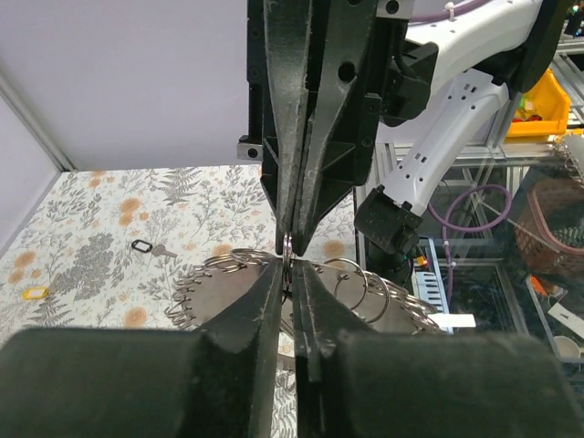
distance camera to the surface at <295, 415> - 18.4 in
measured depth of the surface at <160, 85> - 28.9 in
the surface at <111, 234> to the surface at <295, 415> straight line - 19.9 in
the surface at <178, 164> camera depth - 35.1 in
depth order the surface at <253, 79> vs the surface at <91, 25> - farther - the surface at <91, 25>
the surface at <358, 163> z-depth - 7.7 in
